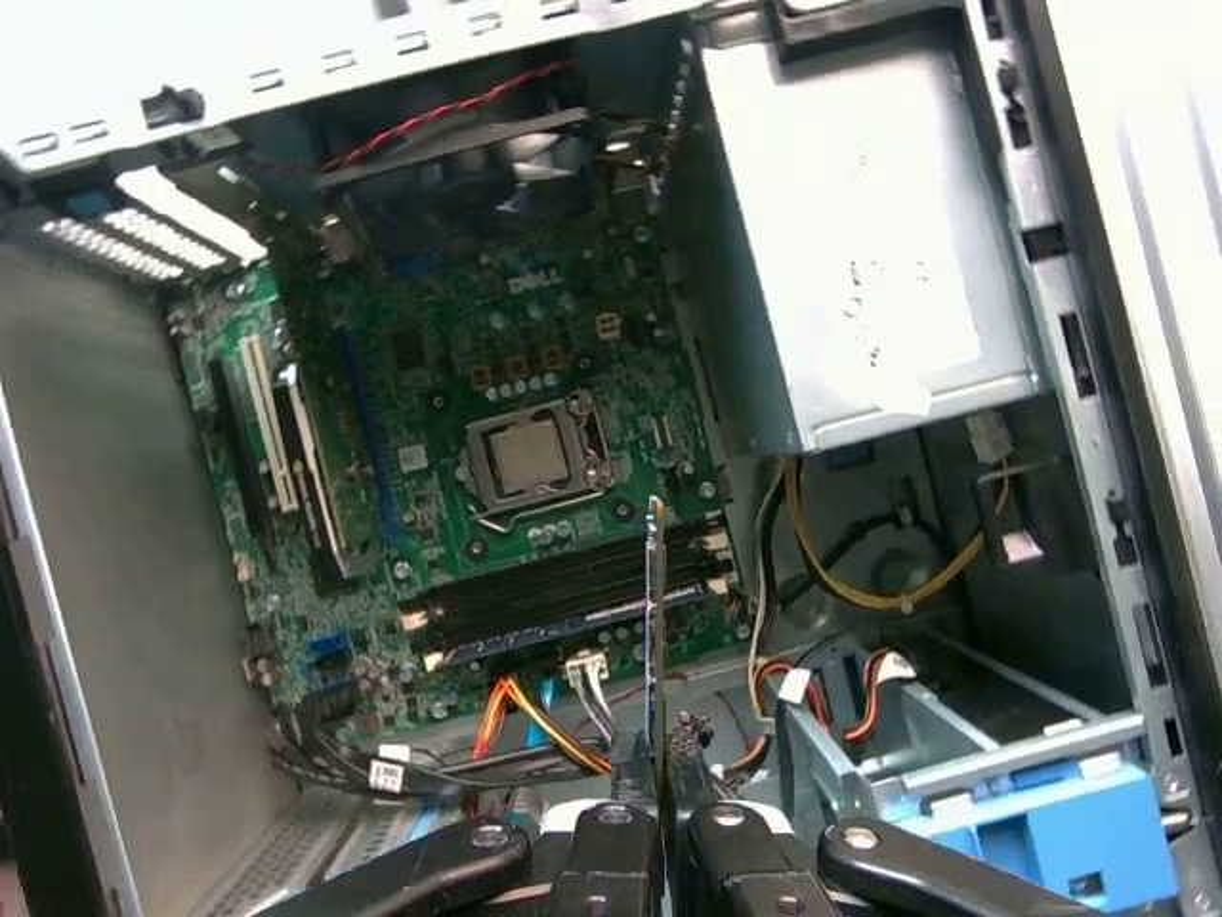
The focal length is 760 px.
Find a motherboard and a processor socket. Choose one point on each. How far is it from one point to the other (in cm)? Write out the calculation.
Motherboard: pixel (443, 438), depth ≈ 37.6 cm
Processor socket: pixel (531, 457), depth ≈ 37.1 cm
Gap across the image ≈ 4.5 cm
Depth gap = 37.6 - 37.1 = 0.5 cm
Straight-line distance = sqrt(gap across the image^2 + depth gap^2) = sqrt(4.5^2 + 0.5^2) = 4.5 cm
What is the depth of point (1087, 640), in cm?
25.5
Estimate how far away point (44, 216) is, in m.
0.267
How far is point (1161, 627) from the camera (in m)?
0.228
